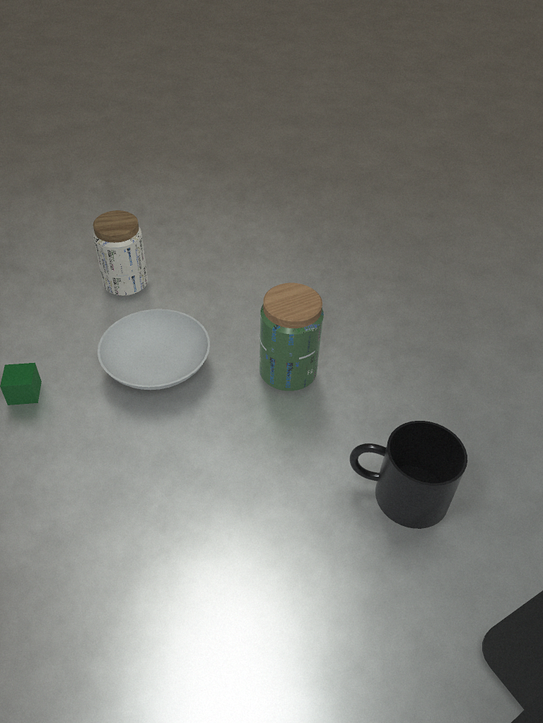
How far is the point at x=405, y=498 from where the picture was taken? Tell me briefly.
Answer:
Estimated at 26.9 in.
How much is the distance from the mug at x=421, y=462 to the point at x=404, y=485? Tell me briefly.
Answer:
Looks like 3.9 in.
Is it the jar at x=290, y=336 or the bowl at x=153, y=349 that's closer to the camera? Tell me briefly.
Answer:
The jar, it seems.
Can you tell if the point at x=542, y=617 is closer to the camera than the point at x=342, y=357? True or false?
Answer:
True.
How much extra distance from the camera does the point at x=3, y=437 have compared with the point at x=416, y=498? Tell me briefly.
Answer:
4.5 in, approximately.
I'd like the distance from the camera to the mug at x=421, y=462. Tell me briefly.
Answer:
It's roughly 30.0 in from the lens.
Which one's further back, the point at x=404, y=485 or the point at x=248, y=447? Tell me briefly.
Answer:
The point at x=248, y=447 is deeper.
